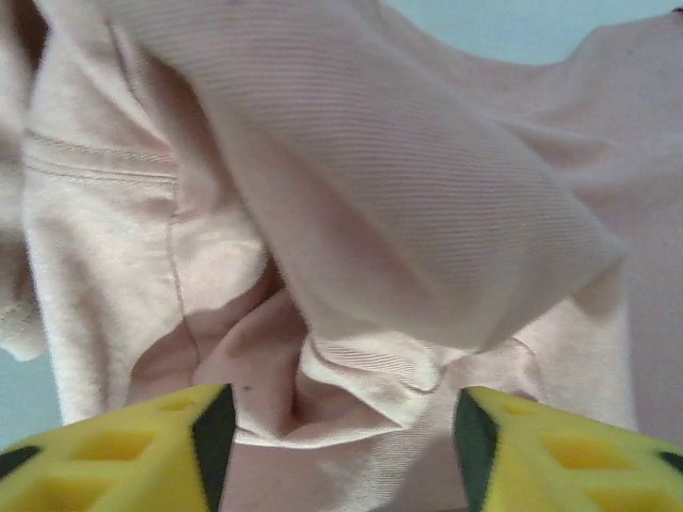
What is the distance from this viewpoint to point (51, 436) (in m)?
0.068

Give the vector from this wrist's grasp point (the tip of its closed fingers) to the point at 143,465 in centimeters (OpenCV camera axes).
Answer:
(-3.0, -0.3, -3.4)

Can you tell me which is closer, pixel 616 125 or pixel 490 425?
pixel 490 425

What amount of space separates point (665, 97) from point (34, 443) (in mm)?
349

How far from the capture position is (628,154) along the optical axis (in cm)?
24.2

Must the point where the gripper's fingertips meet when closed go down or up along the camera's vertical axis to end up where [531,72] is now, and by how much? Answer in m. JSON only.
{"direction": "up", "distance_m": 0.163}

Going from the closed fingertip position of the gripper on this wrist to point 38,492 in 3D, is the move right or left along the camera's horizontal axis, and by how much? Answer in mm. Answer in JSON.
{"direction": "left", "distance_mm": 43}

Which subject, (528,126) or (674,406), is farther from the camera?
(528,126)

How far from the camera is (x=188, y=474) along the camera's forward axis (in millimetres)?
72

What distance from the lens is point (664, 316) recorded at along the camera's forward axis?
17.2 cm

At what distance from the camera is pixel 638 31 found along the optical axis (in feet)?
0.977

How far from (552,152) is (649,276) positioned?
0.320 feet

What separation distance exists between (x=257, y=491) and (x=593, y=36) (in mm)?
361

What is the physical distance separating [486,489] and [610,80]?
29.9cm

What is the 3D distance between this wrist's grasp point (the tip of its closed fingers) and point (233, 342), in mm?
78

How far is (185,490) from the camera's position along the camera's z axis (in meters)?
0.071

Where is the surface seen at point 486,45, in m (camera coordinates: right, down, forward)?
(0.110, -0.158, 0.312)

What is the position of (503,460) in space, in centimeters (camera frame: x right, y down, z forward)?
(2.8, 3.5, 7.1)

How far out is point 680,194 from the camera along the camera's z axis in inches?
8.88

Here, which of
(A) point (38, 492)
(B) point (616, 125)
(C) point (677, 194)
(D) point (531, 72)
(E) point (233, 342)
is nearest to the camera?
(A) point (38, 492)

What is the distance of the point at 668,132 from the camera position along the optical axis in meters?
0.250

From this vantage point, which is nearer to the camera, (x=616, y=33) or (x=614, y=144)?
(x=614, y=144)

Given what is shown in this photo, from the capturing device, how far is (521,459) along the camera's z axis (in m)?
0.064

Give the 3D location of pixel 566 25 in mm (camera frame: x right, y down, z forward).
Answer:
(170, -174, 312)

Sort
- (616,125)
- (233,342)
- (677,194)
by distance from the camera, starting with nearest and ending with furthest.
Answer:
(233,342)
(677,194)
(616,125)

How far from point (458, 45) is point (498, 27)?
0.037 meters
